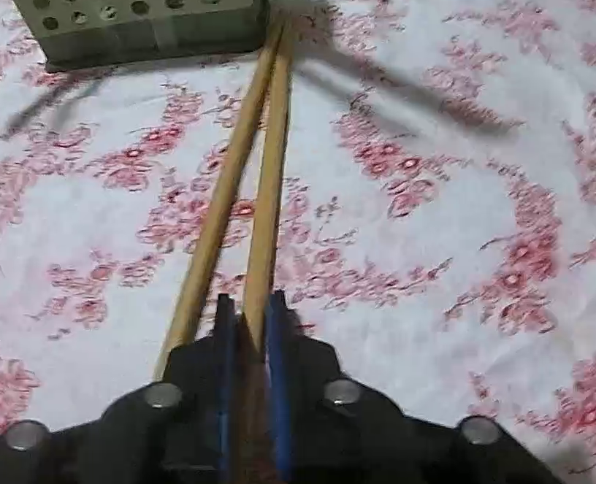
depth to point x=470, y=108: 178 mm
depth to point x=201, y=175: 165 mm
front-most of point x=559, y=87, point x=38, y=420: point x=38, y=420
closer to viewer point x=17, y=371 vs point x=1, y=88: point x=17, y=371
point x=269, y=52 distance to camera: 202 mm
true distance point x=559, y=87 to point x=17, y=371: 259 mm
